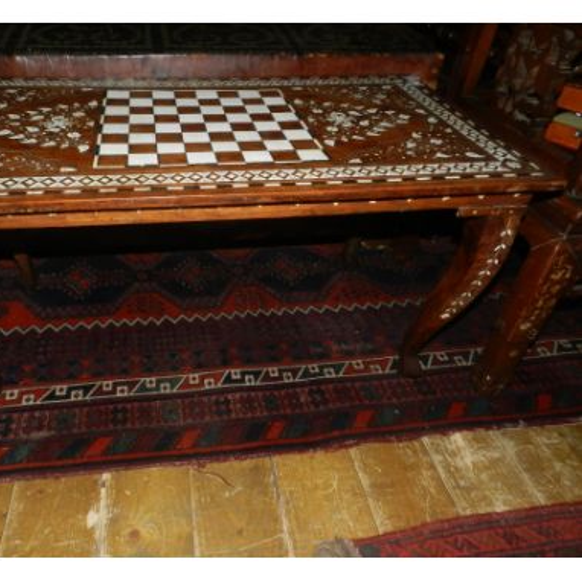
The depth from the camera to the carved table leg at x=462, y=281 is 101.8 centimeters.
